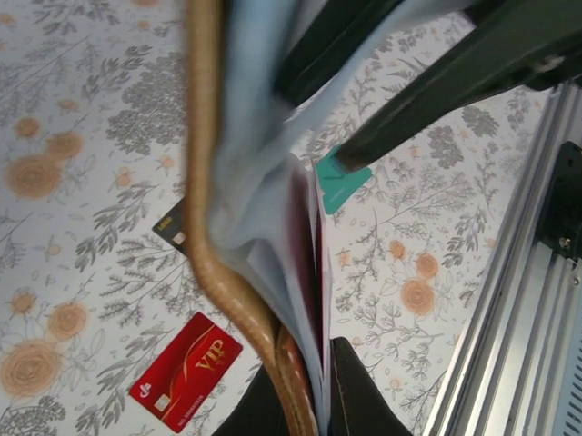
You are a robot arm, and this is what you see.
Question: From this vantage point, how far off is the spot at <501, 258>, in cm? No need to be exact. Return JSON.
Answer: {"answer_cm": 47}

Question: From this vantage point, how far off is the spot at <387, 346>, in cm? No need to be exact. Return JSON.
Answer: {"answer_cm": 39}

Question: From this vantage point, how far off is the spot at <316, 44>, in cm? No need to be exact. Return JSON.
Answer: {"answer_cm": 7}

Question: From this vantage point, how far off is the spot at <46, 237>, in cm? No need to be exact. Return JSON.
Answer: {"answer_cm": 36}

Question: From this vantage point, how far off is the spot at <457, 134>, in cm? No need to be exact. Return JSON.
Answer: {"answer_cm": 54}

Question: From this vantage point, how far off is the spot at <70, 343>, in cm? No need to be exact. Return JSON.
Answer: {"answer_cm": 33}

